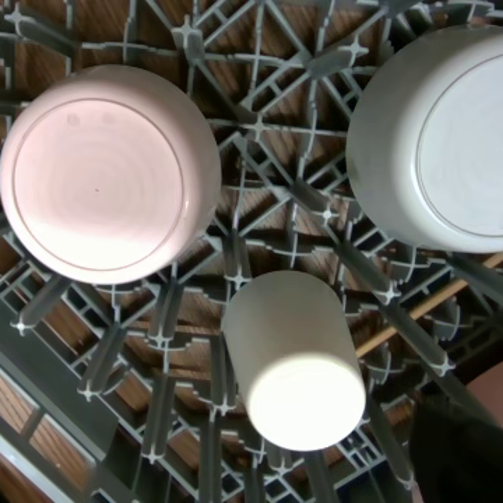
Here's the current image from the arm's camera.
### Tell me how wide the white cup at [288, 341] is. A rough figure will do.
The real-world width of the white cup at [288, 341] is close to 60 mm.

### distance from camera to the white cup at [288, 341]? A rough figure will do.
The white cup at [288, 341] lies at roughly 216 mm from the camera.

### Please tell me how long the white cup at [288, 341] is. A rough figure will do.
The maximum extent of the white cup at [288, 341] is roughly 98 mm.

